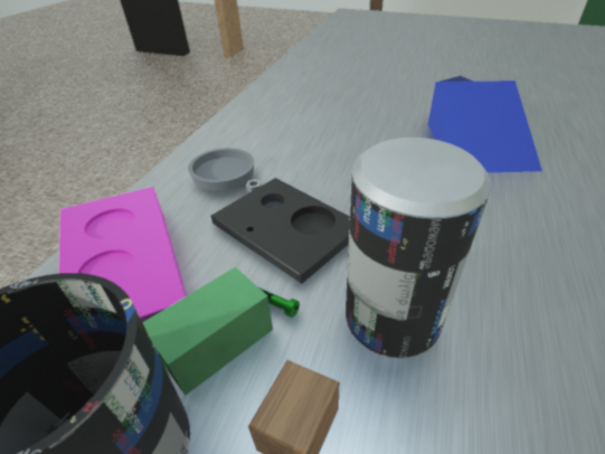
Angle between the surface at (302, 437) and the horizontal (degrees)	0
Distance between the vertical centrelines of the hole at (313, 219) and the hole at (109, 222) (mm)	158
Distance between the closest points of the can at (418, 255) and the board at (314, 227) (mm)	36
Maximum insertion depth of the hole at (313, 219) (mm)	8
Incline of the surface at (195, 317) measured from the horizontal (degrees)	0
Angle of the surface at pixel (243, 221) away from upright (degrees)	89
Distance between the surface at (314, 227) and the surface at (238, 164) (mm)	130
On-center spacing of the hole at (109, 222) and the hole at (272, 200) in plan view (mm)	130
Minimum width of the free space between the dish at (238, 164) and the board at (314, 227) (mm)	25
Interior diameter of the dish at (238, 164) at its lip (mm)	58
